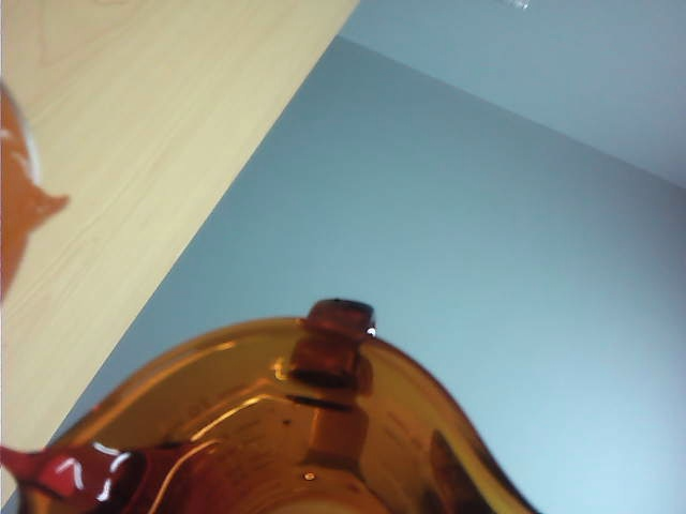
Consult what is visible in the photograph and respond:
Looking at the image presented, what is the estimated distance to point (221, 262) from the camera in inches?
69.86

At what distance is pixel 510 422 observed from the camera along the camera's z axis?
1.60m

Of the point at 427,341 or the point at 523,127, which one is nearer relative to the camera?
the point at 427,341

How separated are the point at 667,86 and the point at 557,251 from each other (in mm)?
783

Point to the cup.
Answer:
[322,429]

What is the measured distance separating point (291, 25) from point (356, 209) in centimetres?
128.4

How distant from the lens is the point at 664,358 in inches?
70.71

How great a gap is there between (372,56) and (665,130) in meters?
1.35

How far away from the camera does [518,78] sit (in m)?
2.20

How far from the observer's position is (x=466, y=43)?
7.200 ft

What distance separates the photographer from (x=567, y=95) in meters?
2.15

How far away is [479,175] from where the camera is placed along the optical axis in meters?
2.10

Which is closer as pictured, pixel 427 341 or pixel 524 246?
pixel 427 341

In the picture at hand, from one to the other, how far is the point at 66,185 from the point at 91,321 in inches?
7.61

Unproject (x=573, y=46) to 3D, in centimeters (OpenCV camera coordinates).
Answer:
(91.0, -84.7, 198.4)

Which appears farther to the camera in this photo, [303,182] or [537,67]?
[537,67]

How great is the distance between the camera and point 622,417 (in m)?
1.66

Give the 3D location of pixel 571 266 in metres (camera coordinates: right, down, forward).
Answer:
(0.871, 0.042, 1.914)
